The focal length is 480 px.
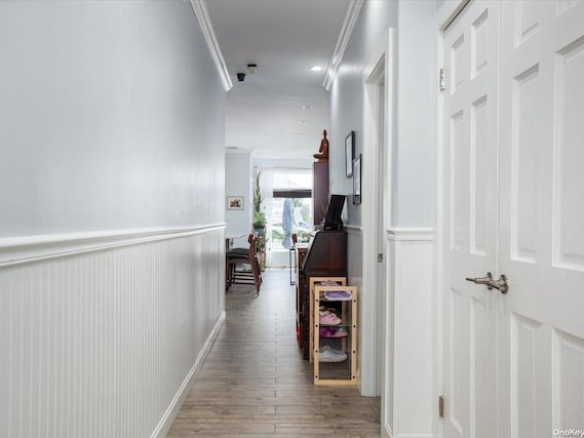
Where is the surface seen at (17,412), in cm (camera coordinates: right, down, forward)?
(-62, 44, 108)

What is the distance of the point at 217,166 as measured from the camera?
4.48 m

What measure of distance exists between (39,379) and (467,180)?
1598 mm

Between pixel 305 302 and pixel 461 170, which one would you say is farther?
pixel 305 302

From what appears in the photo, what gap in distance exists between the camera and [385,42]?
2.47 meters

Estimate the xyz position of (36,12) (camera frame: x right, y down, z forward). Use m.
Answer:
(-0.61, -0.50, 1.15)

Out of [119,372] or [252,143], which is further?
[252,143]

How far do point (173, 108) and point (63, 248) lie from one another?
153cm

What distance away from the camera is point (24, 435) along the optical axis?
1.11 m

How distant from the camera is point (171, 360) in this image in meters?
2.66

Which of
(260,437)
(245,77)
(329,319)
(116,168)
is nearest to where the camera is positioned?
(116,168)

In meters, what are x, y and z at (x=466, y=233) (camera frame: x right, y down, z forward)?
(0.69, 0.06, 1.92)

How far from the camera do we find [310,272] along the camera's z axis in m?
3.79

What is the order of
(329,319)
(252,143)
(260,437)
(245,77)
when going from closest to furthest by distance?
(260,437)
(329,319)
(245,77)
(252,143)

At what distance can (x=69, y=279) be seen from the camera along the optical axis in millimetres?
1333

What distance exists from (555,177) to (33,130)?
4.39 ft

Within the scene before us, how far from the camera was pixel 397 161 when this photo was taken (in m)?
2.30

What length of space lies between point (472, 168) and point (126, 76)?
54.0 inches

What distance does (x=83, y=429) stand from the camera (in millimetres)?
1457

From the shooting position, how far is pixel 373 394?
314 centimetres

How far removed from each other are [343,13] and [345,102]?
2.37ft

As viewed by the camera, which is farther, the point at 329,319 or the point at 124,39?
the point at 329,319

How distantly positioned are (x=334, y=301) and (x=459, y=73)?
203 centimetres
